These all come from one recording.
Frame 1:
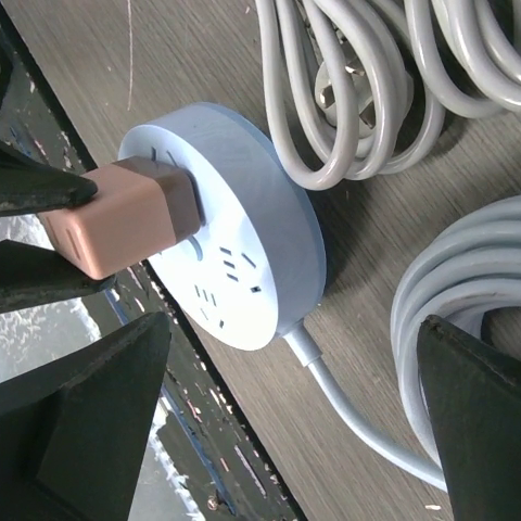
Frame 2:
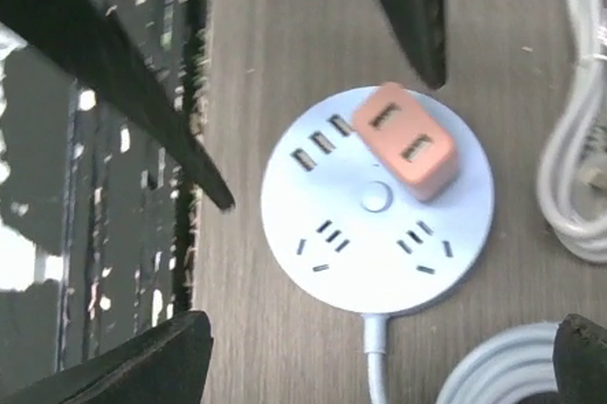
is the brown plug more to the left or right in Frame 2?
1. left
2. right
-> 2.
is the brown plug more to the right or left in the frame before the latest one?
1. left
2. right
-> 1.
